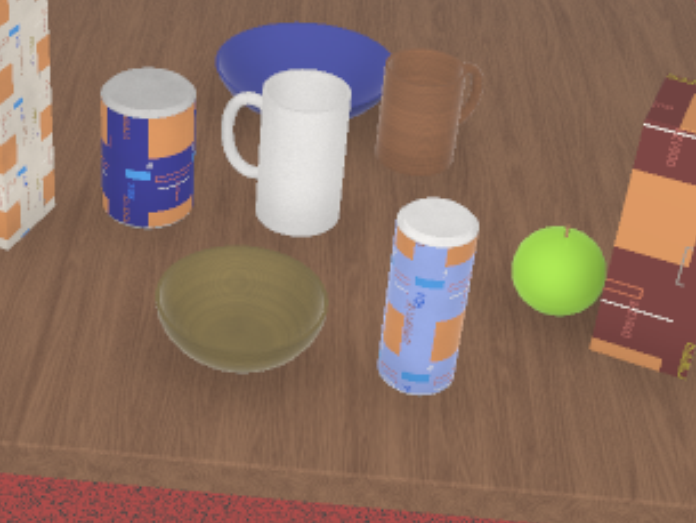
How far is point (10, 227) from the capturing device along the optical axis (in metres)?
1.055

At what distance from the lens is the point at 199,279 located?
1019 millimetres

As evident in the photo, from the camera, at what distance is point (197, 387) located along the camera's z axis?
0.960m

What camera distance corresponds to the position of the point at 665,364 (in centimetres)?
101.4

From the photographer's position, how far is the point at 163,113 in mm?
1041

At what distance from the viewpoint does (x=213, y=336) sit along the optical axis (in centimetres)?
99.8

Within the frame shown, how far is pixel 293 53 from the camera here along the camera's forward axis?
4.344 ft

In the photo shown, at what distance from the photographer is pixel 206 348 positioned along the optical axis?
3.052 feet
